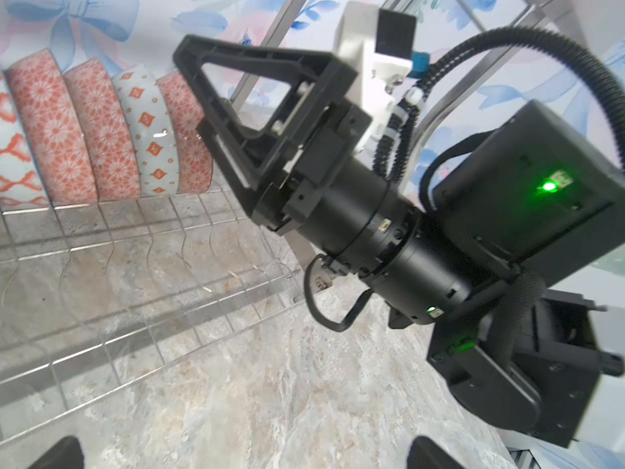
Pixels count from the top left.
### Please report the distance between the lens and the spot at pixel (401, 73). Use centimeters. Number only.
23

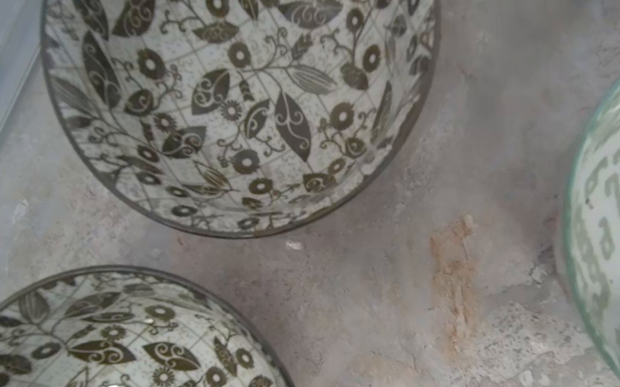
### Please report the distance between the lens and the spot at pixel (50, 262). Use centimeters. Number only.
19

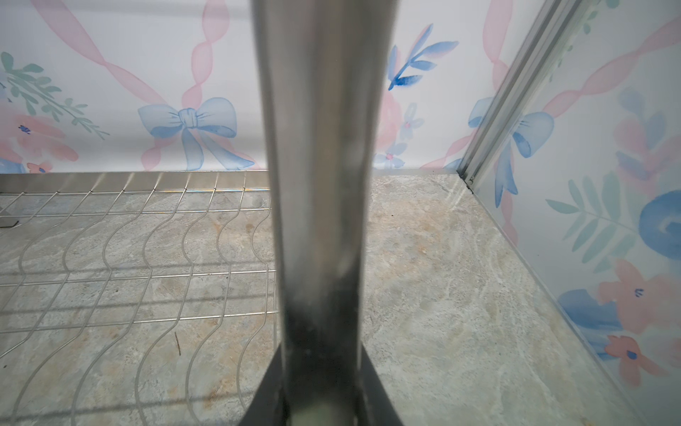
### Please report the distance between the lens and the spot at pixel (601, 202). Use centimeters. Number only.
29

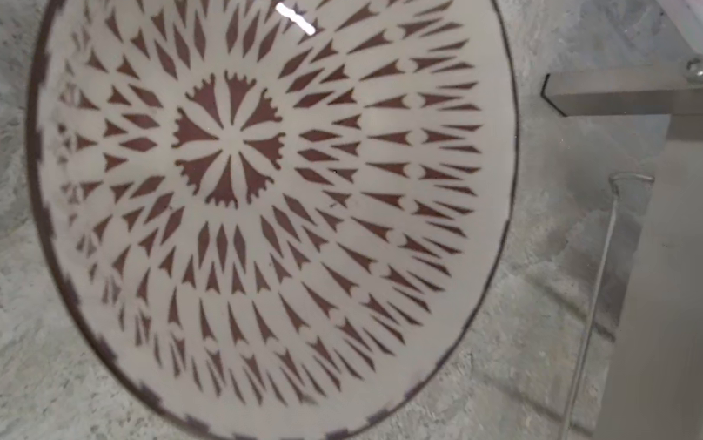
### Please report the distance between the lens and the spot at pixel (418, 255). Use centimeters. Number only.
16

